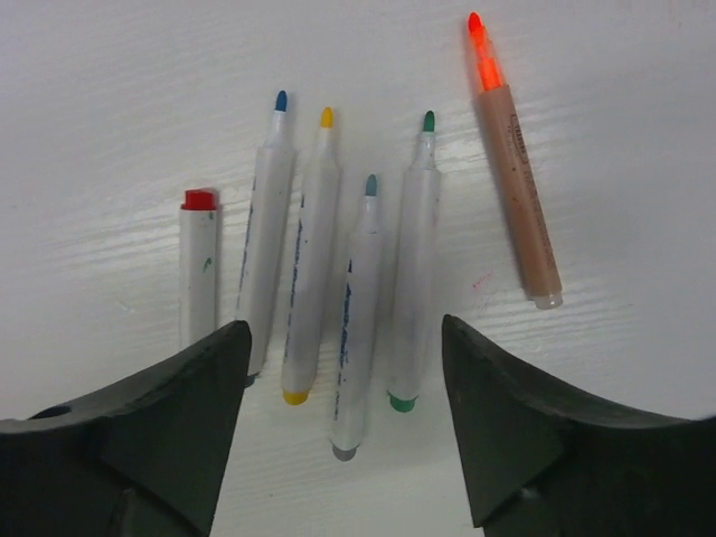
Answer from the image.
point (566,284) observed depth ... 16.9 cm
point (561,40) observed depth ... 15.1 cm
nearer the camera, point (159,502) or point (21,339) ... Point (159,502)
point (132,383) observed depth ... 9.1 cm
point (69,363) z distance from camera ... 18.1 cm
